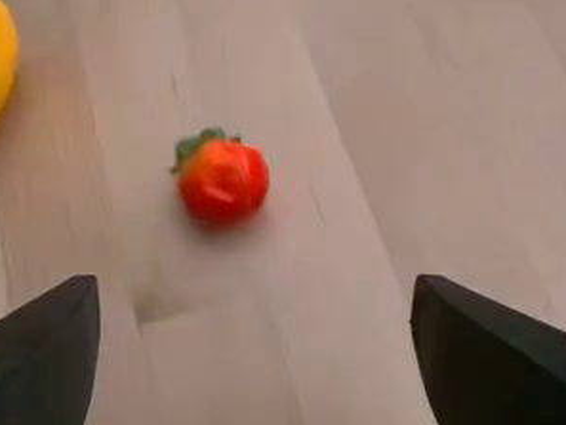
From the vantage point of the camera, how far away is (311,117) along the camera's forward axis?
9.97 inches

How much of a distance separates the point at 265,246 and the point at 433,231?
6.2 centimetres

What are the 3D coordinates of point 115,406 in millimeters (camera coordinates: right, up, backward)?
(-59, -68, -213)

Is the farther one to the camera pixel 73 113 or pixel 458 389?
pixel 73 113

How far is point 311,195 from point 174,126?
6.3 centimetres

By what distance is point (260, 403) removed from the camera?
0.707 ft

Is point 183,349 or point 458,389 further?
point 183,349

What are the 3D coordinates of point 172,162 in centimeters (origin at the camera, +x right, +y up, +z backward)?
(-4.4, 2.0, -24.5)

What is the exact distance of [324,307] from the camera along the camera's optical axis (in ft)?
0.745

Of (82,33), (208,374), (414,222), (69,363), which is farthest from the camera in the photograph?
(82,33)

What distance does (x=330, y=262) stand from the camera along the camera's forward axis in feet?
0.765

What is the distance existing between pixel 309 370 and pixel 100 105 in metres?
0.136

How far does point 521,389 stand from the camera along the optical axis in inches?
3.35

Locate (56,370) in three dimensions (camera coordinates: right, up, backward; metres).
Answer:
(-0.030, -0.021, -0.079)

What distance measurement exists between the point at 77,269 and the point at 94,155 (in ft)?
0.158

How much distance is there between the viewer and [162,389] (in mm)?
216

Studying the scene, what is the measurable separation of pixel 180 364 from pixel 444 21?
177mm

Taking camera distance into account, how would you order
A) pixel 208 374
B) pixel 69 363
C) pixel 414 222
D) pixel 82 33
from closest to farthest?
1. pixel 69 363
2. pixel 208 374
3. pixel 414 222
4. pixel 82 33

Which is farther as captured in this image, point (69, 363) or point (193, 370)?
point (193, 370)

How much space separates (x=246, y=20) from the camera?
269 mm

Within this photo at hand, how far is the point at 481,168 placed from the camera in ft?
0.811

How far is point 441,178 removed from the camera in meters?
0.246

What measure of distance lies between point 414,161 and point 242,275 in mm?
80
